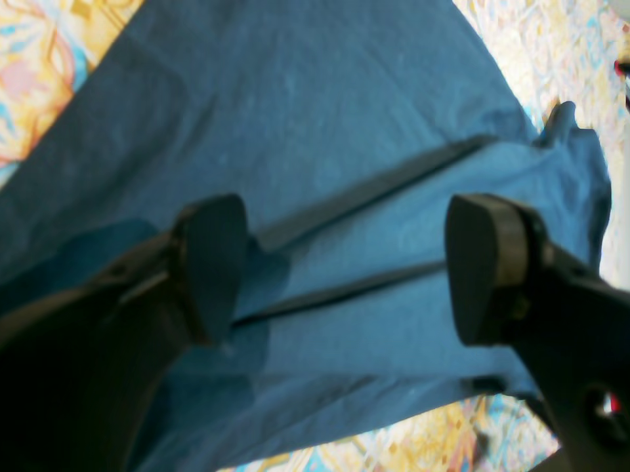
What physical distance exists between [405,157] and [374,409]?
0.189 metres

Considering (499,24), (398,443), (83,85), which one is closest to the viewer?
(83,85)

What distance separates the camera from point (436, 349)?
263mm

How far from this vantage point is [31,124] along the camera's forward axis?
0.152m

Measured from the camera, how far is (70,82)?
0.521 feet

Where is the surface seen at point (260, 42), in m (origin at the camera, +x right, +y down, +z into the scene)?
(-0.029, -0.109, 0.206)

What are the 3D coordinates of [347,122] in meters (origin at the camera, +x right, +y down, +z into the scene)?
(0.023, -0.077, 0.242)

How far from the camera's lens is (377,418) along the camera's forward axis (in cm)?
24.8

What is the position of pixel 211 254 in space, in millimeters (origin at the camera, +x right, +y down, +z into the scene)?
(-25, 4, 90)

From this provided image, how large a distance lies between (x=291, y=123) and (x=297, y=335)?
123mm

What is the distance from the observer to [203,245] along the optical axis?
86 millimetres

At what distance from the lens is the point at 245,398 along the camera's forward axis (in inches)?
7.56

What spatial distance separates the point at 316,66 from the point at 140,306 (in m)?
0.199

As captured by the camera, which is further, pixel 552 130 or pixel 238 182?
pixel 552 130

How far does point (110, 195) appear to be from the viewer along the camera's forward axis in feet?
0.537

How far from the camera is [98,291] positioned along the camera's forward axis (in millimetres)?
70

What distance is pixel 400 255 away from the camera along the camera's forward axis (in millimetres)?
253

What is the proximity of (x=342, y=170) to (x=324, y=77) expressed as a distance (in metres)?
0.060

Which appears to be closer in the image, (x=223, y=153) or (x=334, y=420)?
(x=223, y=153)

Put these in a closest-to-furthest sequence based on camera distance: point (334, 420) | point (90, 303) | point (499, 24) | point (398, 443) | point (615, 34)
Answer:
point (90, 303) → point (334, 420) → point (398, 443) → point (499, 24) → point (615, 34)

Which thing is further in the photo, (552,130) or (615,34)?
(615,34)

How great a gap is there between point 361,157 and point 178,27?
127mm

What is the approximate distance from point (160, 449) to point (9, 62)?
17.0cm
